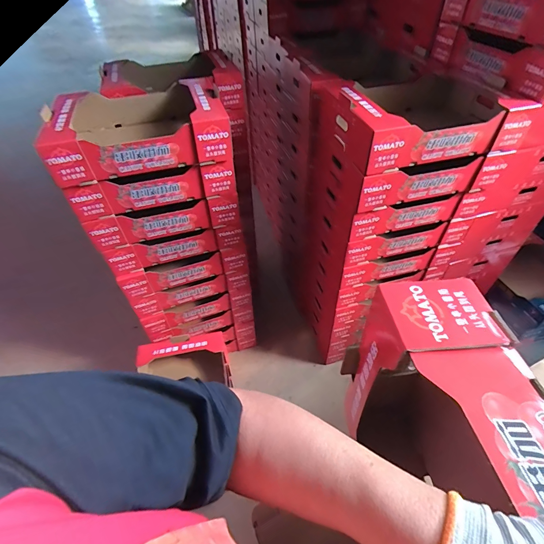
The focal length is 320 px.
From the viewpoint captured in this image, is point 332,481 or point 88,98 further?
point 88,98

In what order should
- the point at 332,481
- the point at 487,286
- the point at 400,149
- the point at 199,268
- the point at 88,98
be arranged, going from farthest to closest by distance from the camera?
the point at 487,286
the point at 199,268
the point at 88,98
the point at 400,149
the point at 332,481

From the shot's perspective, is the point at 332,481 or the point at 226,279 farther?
the point at 226,279

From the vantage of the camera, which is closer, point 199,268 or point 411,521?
point 411,521

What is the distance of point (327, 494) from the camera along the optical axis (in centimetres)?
20.7

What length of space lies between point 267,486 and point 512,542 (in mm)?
145

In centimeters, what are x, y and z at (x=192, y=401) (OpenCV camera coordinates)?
(-5.8, 9.5, 23.7)

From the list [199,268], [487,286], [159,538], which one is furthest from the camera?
[487,286]

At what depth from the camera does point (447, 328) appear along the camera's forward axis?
0.30 metres

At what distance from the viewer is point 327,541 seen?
0.42m

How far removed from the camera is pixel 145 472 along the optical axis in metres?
0.20

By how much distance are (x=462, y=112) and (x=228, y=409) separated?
3.222ft

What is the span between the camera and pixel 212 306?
118.0 centimetres

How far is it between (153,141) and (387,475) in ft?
2.39

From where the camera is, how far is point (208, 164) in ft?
2.55

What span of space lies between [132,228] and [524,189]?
1.09 meters

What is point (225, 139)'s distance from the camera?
29.59 inches

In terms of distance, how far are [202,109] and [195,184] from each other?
17.3 centimetres

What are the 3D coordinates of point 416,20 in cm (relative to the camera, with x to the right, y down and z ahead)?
(48.5, -84.7, 108.4)

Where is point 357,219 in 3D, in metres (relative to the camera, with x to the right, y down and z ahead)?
(0.215, -0.133, 0.816)

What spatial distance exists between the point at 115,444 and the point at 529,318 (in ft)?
4.98

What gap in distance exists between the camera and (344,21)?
4.631ft

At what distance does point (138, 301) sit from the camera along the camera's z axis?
3.382 feet
